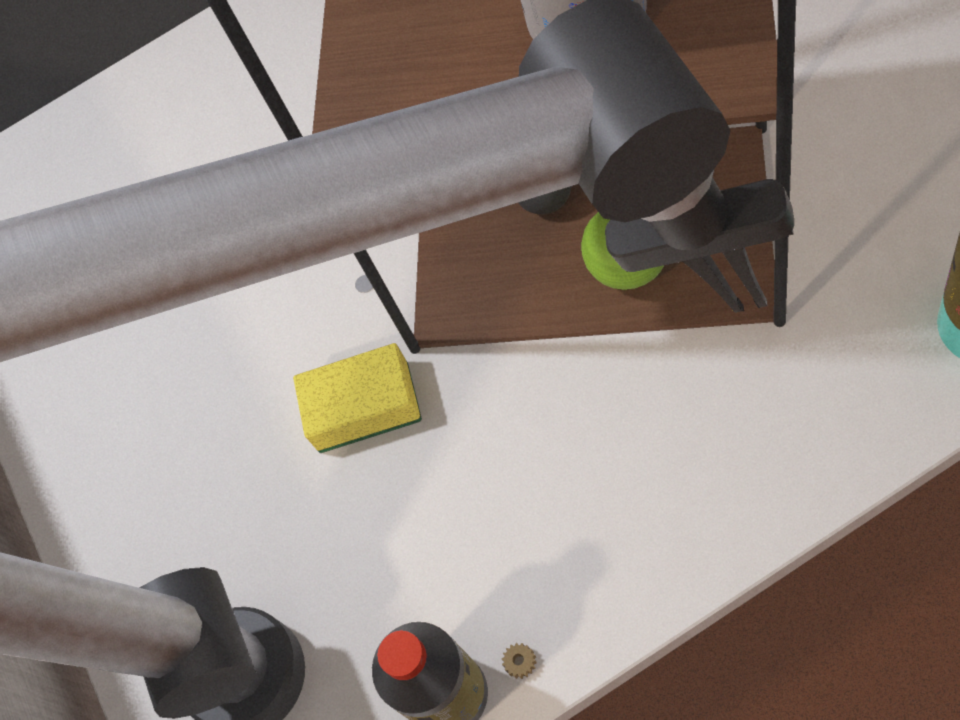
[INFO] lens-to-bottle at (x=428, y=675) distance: 0.83 m.
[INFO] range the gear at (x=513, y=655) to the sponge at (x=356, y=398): 0.25 m.
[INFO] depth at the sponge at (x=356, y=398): 1.02 m.
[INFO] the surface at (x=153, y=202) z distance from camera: 0.51 m.
